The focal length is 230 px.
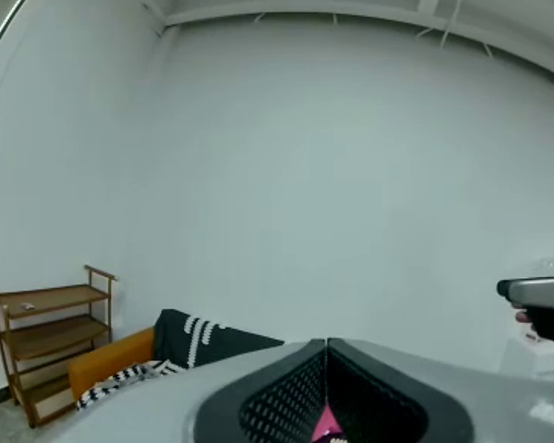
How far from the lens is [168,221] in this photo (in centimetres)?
149.0

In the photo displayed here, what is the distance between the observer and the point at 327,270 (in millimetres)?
1215

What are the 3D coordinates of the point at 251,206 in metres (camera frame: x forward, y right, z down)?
(1.357, -0.147, -0.088)

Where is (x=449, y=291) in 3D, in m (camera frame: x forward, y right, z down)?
(1.027, 0.954, 0.402)

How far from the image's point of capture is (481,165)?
103.0 cm

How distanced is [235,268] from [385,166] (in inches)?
41.30

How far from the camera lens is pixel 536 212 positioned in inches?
35.51

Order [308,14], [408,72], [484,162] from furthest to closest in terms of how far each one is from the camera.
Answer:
[308,14], [408,72], [484,162]

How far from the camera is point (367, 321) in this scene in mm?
1132

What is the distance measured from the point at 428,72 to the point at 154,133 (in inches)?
76.31

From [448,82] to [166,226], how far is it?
207.3 centimetres

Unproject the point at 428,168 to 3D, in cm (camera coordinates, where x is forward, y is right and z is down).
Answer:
(111.8, 85.5, -31.8)

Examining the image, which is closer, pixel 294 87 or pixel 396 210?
pixel 396 210

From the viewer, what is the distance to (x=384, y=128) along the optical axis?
3.940 ft

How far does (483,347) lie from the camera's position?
3.033 feet

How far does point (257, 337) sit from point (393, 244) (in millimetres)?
932

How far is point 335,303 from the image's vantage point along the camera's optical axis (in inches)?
46.71

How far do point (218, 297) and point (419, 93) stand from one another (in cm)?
177.2

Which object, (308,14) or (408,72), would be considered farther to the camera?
(308,14)

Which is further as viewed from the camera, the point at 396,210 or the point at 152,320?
the point at 152,320

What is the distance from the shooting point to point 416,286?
1.082 meters

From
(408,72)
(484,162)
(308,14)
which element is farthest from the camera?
(308,14)

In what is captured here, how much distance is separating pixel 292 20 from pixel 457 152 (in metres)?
1.524
